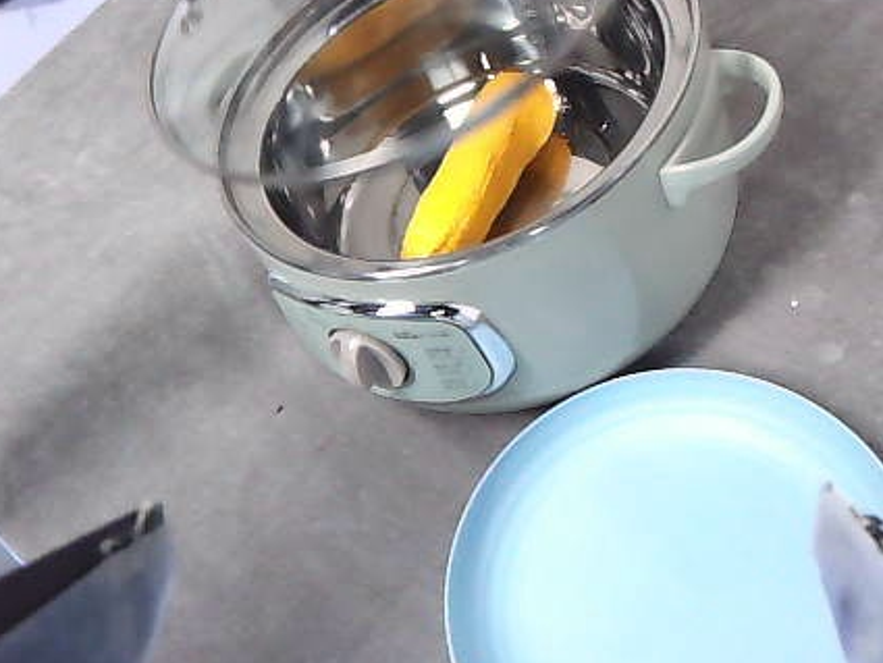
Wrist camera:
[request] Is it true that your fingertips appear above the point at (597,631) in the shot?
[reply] Yes.
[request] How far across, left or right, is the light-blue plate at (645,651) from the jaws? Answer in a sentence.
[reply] Centering the tool tip on the light-blue plate calls for a sideways translation of 2.4 inches right.
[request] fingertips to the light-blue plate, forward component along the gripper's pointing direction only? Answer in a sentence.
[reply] Ignoring sideways offset, the light-blue plate is ahead of the fingertips along the approach axis by 8.1 inches.
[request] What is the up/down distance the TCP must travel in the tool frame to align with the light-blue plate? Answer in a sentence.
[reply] Viewed through the wrist-mounted camera, the light-blue plate is displaced vertically from the gripper's boresight by 7.4 inches down.
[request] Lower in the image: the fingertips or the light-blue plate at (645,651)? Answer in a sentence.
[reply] The light-blue plate at (645,651) is lower in the image.
